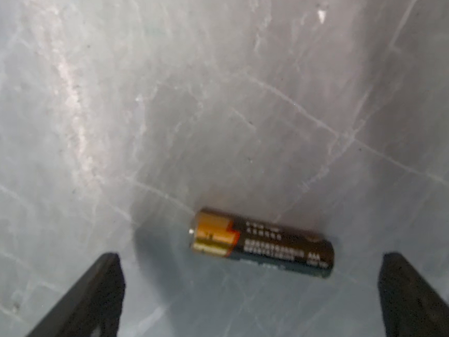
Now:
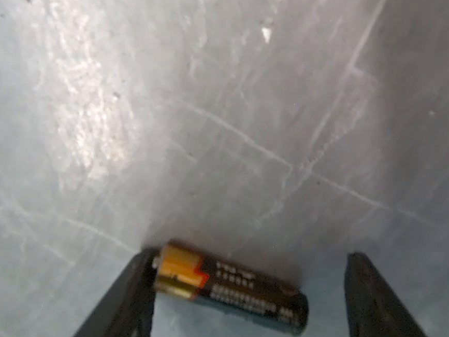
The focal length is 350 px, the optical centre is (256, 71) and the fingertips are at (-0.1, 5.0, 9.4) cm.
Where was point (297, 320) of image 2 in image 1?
[324, 261]
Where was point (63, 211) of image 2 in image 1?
[134, 175]
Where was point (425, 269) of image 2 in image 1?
out of view
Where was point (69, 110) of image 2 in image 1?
[148, 82]
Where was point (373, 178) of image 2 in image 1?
[407, 145]
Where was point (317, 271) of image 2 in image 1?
[356, 233]
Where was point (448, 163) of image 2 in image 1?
out of view
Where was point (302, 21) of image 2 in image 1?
[352, 5]
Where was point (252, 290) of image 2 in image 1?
[281, 241]
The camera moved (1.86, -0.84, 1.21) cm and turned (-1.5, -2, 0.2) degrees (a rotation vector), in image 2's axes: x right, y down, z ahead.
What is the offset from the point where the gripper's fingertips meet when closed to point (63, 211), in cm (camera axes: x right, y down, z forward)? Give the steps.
Match in image 1: (134, 175)
Lens distortion: small
Without the rotation = (134, 175) rotated by (1.5, 2, -0.2) degrees = (149, 164)
Parallax in x = 149 - 63 = 86 px
Pixels from centre = 149 - 256 = -107 px
Depth = (focal length * move right - pixels from centre * move ahead) / parallax = (350 * 1.86 - (-107) * 1.21) / 86 = (651 - (-129.47)) / 86 = 780.47 / 86 = 9.1 cm
Right of the camera ≈ -5.0 cm
Down from the camera ≈ 3.4 cm
From the fingertips = (right, down, depth) - fingertips = (-5.0, 3.4, 9.1) - (-0.1, 5.0, 9.4) = (-4.9, -1.6, -0.3) cm
If I closed now, would that point be between the fingertips? maybe
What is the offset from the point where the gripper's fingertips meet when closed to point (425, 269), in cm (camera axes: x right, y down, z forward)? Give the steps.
Match in image 1: out of view, so can't triangulate
Depth ≈ 10.3 cm
Right of the camera ≈ 5.0 cm
Down from the camera ≈ 5.5 cm
From the fingertips = (right, down, depth) - fingertips = (5.0, 5.5, 10.3) - (-0.1, 5.0, 9.4) = (5.1, 0.5, 0.9) cm
If I closed now, would that point be between the fingertips? no
